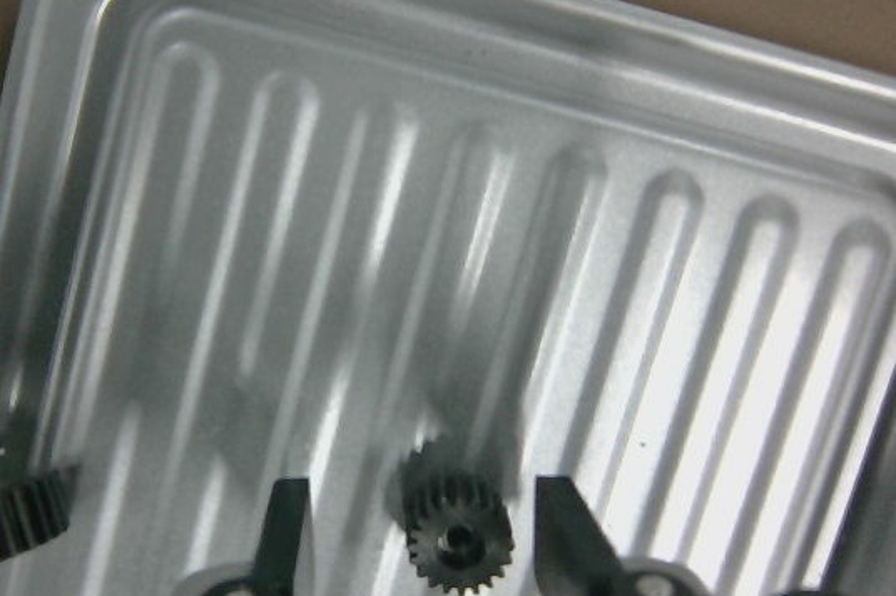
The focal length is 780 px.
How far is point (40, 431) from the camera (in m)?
0.164
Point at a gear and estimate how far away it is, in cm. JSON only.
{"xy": [458, 536], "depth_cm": 16.0}
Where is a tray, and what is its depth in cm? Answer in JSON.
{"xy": [340, 197], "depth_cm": 16.0}
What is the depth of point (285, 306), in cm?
16.2
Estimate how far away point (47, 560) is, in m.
0.168
